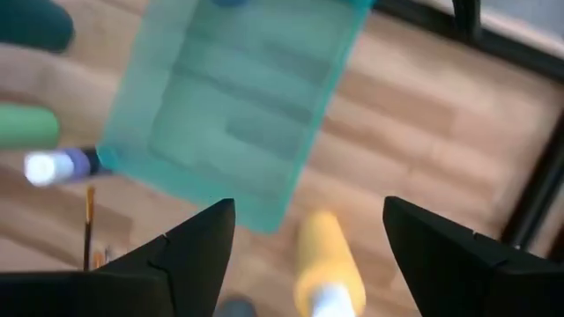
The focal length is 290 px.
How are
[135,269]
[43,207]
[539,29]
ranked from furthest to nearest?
[43,207], [539,29], [135,269]

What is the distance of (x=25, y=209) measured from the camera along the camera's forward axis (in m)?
0.343

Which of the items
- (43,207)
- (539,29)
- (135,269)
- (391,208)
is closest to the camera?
(135,269)

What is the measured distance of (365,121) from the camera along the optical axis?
311mm

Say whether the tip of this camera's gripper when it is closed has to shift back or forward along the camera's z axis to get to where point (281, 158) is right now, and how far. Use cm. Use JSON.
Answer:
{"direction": "forward", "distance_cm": 21.0}

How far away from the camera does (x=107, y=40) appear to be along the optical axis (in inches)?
12.62

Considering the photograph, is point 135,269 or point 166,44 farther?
point 166,44

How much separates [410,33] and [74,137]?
1.304 feet

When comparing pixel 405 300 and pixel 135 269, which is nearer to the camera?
pixel 135 269

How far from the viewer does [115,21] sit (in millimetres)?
318

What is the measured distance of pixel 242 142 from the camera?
0.321 m

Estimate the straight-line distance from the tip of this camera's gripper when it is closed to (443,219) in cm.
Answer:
4.4

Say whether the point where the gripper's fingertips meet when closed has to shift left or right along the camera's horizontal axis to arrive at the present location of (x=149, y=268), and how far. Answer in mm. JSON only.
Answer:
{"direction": "left", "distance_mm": 38}

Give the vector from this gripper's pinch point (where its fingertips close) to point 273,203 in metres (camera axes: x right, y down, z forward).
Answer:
(-0.026, 0.034, 0.215)

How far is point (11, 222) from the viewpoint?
345mm

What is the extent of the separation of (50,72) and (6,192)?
0.513 feet

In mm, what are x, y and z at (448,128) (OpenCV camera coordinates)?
(173, -32, 305)

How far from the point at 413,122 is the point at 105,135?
0.350 metres

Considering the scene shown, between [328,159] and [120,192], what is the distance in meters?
0.247

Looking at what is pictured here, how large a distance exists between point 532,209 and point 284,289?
11.01 inches

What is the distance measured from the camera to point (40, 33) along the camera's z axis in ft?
0.942

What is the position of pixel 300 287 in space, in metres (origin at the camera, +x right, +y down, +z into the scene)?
(0.008, 0.085, 0.186)

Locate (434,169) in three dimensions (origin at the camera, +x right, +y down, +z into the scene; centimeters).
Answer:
(16.0, 1.3, 31.0)

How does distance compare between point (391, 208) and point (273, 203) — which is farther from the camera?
point (273, 203)

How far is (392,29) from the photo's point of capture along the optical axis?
30.1 cm

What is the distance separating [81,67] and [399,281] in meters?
0.440

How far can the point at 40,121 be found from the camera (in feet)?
1.010
